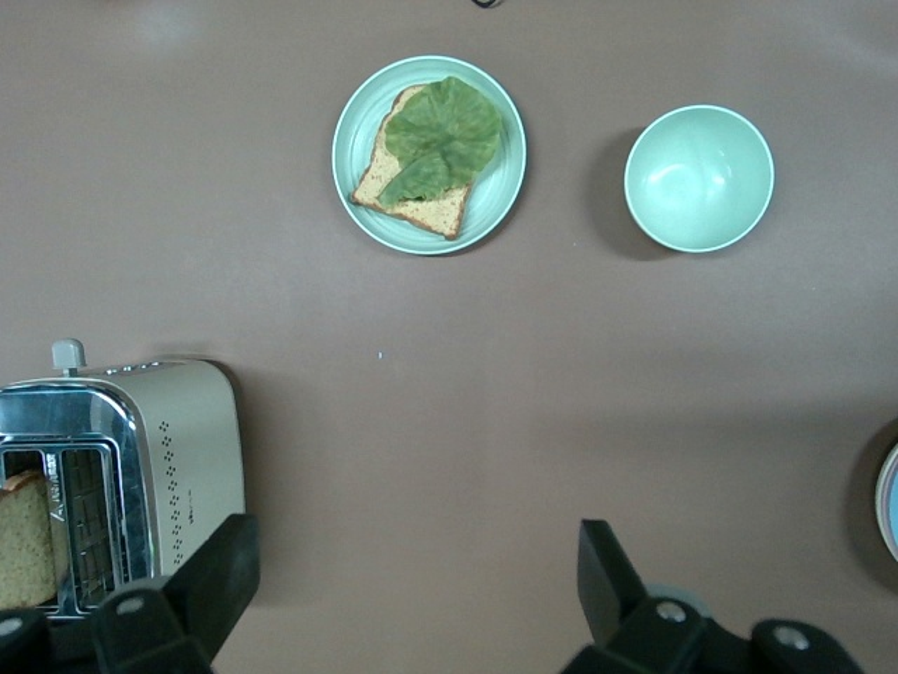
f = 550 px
need width of the blue plate at (497, 186)
In centimetres, please.
19.8 centimeters

Tell me the distance between the camera and the blue plate at (497, 186). In centimetres, please.
56.2 centimeters

